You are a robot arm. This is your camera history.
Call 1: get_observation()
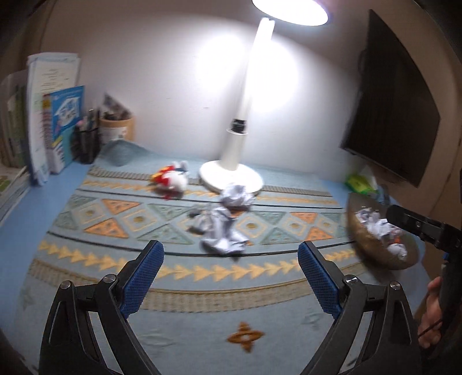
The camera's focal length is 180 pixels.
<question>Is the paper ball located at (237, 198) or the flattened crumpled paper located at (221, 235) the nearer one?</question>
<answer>the flattened crumpled paper</answer>
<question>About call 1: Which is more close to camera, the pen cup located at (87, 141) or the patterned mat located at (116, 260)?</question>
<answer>the patterned mat</answer>
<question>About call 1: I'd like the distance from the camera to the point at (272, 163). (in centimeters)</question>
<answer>54.6 cm</answer>
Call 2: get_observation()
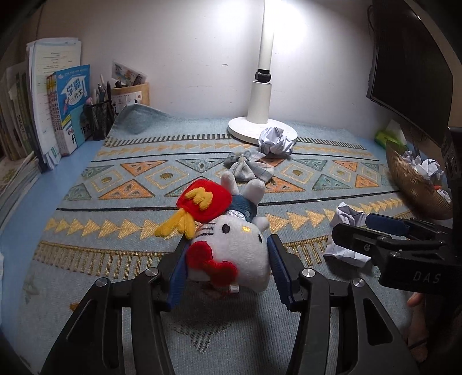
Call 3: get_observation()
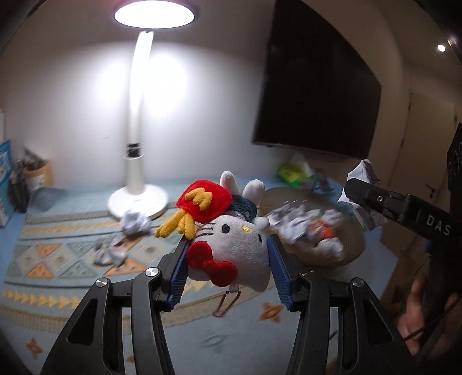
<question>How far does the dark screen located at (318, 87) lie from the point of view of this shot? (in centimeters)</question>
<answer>46.6 cm</answer>
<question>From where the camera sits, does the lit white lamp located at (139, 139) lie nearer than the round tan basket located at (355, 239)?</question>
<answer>no</answer>
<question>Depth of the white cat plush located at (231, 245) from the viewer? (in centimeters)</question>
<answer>10.1 cm</answer>
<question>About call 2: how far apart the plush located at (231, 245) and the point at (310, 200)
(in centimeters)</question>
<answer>15.9 cm</answer>
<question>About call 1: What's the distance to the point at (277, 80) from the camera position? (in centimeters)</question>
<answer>40.3 cm</answer>
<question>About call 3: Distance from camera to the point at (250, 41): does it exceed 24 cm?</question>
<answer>yes</answer>
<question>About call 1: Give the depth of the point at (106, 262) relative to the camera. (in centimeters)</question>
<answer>18.7 cm</answer>
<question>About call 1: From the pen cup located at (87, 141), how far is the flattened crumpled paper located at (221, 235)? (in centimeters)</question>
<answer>41.6 cm</answer>
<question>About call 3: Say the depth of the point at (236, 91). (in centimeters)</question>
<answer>47.5 cm</answer>
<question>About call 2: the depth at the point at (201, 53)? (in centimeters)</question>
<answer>32.9 cm</answer>
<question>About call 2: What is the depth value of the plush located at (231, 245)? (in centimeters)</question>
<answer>10.2 cm</answer>
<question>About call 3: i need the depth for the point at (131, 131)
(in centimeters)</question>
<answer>34.7 cm</answer>
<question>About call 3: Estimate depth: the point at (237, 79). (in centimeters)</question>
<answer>45.4 cm</answer>
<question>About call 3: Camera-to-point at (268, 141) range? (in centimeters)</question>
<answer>48.7 cm</answer>
